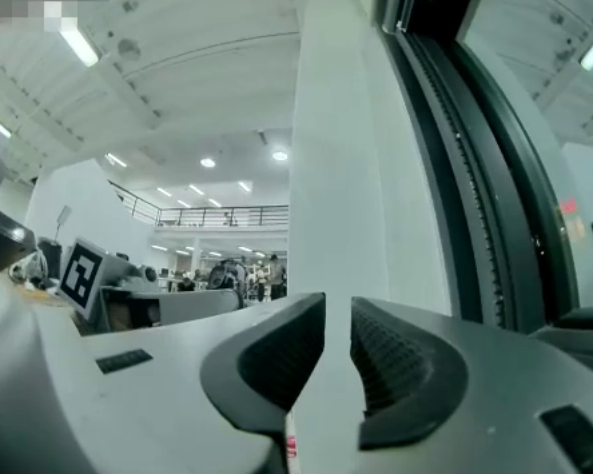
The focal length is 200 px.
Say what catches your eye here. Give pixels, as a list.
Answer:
- bead chain (486, 223)
- railed gallery (205, 216)

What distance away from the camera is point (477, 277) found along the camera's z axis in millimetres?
224

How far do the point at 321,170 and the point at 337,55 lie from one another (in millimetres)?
362

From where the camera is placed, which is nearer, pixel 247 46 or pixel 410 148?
pixel 410 148

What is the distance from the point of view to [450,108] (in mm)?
235

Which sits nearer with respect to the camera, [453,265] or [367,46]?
[453,265]

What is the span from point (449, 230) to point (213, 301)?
31.8 cm

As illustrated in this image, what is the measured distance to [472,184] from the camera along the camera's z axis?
0.213 metres

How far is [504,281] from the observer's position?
0.588 ft

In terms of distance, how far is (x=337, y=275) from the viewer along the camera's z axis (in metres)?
0.289

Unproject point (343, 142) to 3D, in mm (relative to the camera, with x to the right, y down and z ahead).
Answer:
(81, -170, 328)

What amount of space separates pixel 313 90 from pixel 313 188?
0.812ft

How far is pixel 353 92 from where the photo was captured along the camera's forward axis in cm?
34.8

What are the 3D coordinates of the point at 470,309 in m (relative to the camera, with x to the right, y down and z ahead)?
(0.239, 0.117, 0.221)

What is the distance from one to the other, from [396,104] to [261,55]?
5.110ft

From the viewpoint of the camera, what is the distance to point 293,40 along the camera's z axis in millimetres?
1088

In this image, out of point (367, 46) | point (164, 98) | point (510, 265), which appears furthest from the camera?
point (164, 98)

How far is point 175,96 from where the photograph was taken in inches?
65.02
